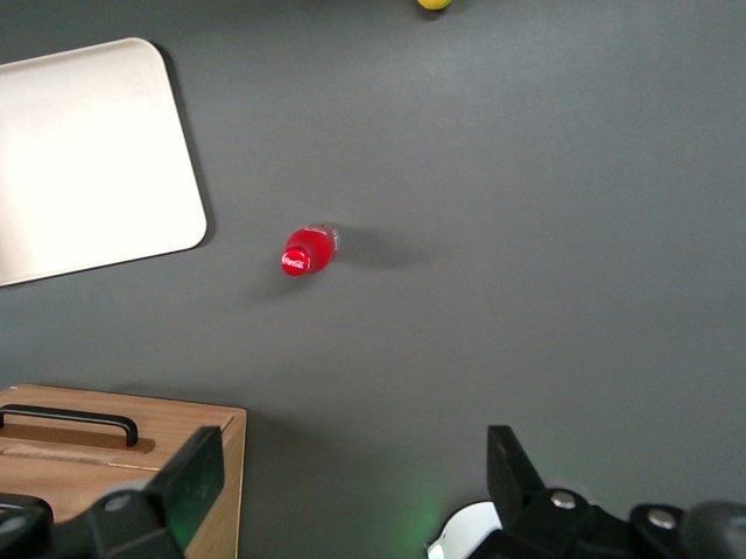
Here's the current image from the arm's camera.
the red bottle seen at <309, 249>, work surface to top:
15.6 centimeters
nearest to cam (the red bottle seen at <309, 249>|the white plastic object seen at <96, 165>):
the red bottle
